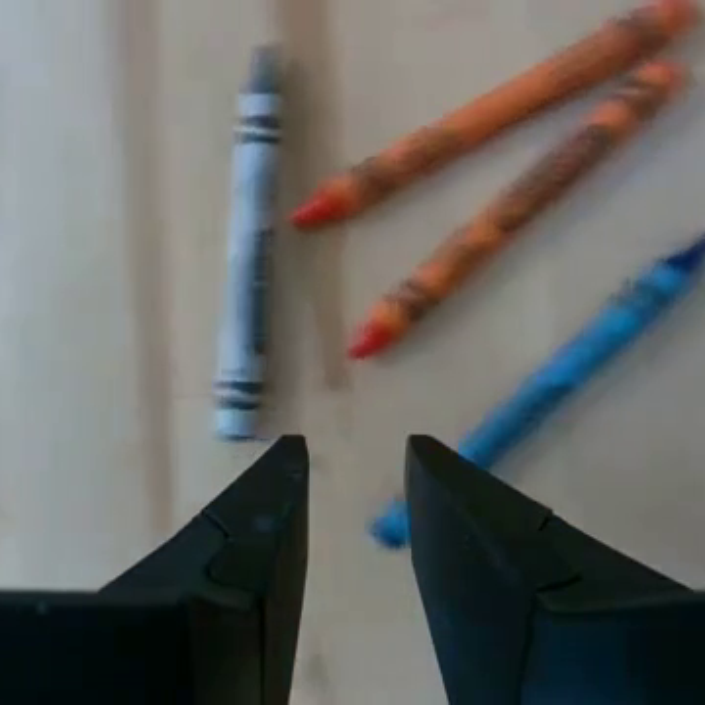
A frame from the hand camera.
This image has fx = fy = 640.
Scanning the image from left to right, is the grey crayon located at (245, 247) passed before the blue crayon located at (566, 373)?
Yes.
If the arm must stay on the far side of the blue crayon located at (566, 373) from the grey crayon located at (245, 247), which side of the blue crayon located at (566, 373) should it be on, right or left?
Right.
